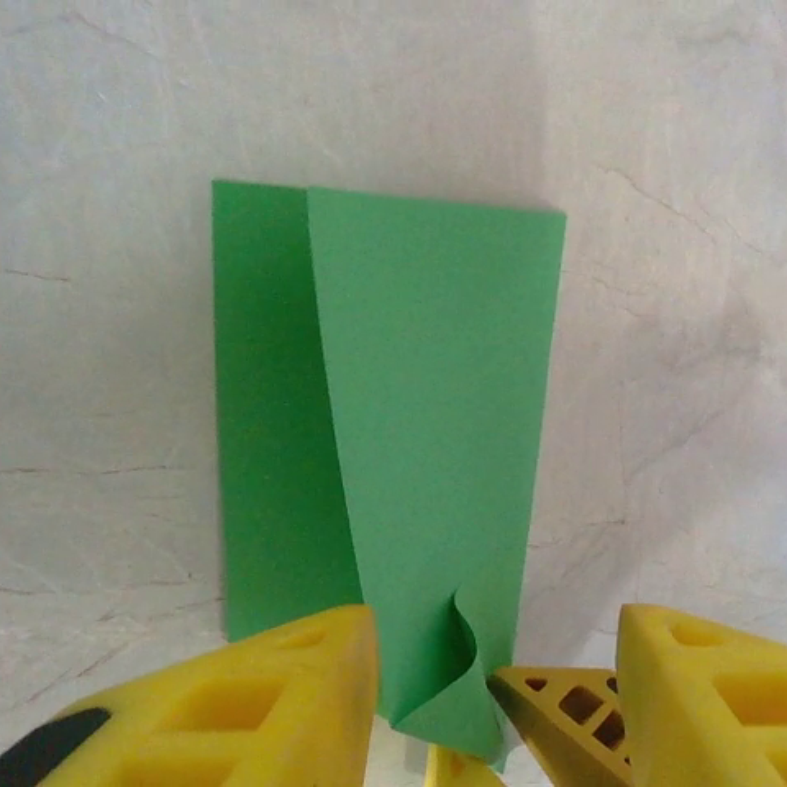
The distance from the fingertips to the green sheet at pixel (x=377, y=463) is 7.4 centimetres.
